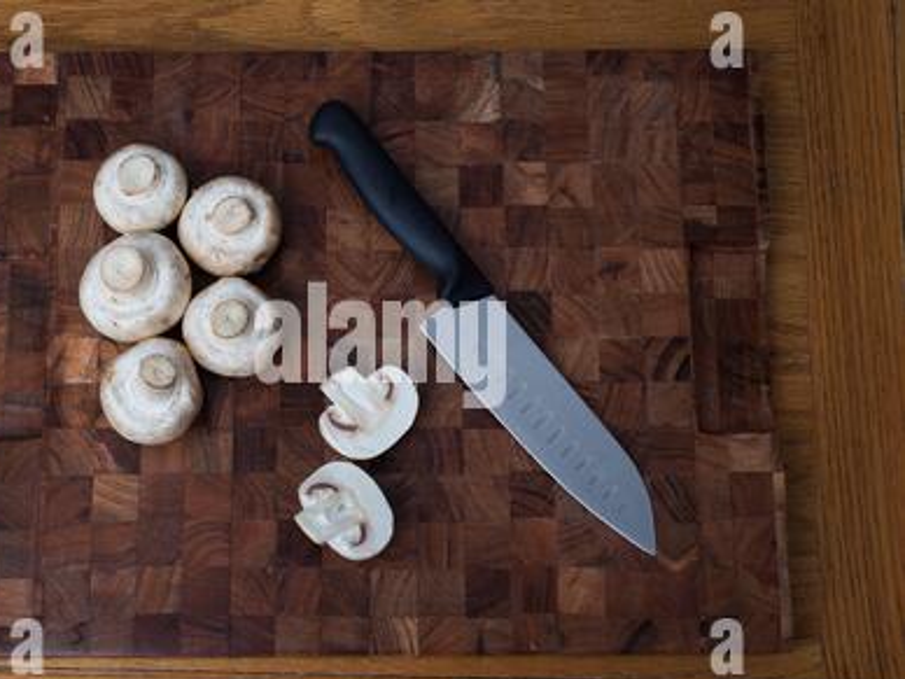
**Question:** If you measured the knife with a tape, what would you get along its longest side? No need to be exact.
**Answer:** 30 cm

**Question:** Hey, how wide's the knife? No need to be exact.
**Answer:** 4 cm

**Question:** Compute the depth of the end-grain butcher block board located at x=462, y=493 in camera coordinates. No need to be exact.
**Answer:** 94 cm

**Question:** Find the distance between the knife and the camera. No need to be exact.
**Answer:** 95 cm

